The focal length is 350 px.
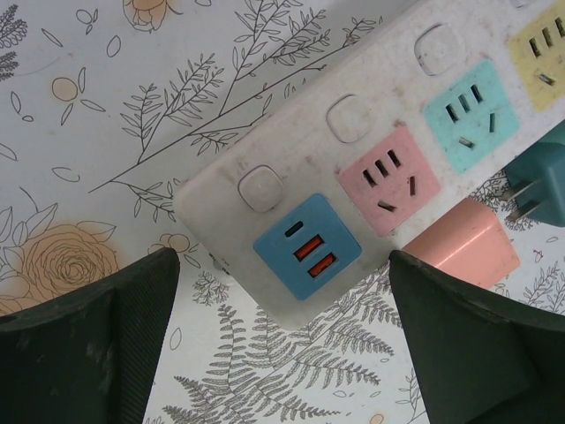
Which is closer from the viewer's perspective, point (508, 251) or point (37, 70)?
point (37, 70)

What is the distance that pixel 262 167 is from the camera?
127mm

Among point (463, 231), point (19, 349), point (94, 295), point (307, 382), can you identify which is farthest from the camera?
point (307, 382)

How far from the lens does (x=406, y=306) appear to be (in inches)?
5.01

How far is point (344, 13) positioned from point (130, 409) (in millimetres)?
169

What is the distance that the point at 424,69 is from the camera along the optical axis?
12.9cm

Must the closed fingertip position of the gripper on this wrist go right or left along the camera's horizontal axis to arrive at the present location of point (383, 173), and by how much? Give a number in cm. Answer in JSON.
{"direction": "right", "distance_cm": 4.0}

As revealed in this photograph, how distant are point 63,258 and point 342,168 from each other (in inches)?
5.00

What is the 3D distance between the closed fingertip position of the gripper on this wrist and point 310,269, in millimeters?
15

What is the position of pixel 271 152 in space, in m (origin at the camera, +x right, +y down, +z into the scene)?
(-0.003, -0.022, 0.126)

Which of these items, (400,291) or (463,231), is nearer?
(400,291)

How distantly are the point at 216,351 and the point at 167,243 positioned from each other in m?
0.063

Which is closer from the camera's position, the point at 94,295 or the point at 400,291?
the point at 94,295

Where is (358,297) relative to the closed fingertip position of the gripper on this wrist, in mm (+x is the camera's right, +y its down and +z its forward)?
(41, 26, 35)

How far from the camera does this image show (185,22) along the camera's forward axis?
138mm

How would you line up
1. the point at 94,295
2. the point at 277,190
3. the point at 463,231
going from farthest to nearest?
the point at 463,231 > the point at 277,190 > the point at 94,295

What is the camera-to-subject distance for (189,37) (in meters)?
0.140

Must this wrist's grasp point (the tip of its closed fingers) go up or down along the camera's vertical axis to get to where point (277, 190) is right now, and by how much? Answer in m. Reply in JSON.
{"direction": "up", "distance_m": 0.027}

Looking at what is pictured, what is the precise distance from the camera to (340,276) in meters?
0.144

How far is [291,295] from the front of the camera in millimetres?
141

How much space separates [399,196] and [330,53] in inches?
2.73

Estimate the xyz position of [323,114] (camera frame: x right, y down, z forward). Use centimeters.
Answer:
(1.6, -3.6, 12.7)

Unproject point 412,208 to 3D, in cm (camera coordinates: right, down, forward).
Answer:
(5.5, -0.2, 14.3)

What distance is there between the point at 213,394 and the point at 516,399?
0.152 metres

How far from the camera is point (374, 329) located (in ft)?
0.627

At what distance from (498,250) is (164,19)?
0.177 metres

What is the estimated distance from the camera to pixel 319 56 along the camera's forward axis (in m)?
0.150
